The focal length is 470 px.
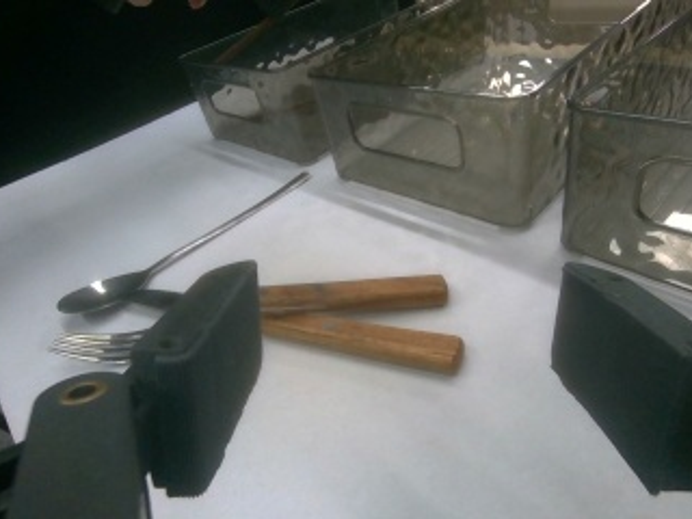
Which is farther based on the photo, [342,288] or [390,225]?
[390,225]

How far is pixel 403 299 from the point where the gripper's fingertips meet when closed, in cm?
11.5

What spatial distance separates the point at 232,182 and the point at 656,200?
0.293m

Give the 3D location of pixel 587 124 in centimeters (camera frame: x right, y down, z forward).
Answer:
(9.9, -5.5, 18.8)

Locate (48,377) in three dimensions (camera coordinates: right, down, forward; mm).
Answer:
(-157, 62, 253)

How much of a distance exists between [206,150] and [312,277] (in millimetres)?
239

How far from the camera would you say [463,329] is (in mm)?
215

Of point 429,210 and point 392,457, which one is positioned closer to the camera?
point 392,457

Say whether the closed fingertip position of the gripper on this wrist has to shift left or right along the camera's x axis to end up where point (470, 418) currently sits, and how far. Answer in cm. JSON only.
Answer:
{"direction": "right", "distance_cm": 3.5}

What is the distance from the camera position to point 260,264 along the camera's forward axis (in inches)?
11.33

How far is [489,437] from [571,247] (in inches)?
4.34

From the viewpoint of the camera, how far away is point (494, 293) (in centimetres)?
22.8

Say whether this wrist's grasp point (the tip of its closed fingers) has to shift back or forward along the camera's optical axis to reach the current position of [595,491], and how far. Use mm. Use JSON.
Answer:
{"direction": "forward", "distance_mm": 39}

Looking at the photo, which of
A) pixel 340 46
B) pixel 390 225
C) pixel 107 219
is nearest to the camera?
pixel 390 225

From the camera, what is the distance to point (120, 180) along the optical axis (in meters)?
0.435

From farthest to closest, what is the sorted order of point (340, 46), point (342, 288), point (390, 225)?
1. point (340, 46)
2. point (390, 225)
3. point (342, 288)

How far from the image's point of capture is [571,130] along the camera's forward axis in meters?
0.195

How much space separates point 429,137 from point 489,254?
0.238 feet

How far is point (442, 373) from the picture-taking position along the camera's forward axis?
19.7cm

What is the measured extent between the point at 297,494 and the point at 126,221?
0.274 meters

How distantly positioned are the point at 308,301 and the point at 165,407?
161 mm

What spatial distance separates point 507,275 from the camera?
0.771 ft

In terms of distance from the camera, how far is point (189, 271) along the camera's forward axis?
0.981ft

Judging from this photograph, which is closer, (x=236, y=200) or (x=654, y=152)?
(x=654, y=152)

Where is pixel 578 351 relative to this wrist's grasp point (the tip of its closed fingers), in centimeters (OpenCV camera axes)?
(3.4, 1.0, -1.9)

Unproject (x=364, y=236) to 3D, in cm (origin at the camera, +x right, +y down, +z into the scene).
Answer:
(1.1, -1.4, 28.6)

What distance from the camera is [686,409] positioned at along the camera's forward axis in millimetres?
67
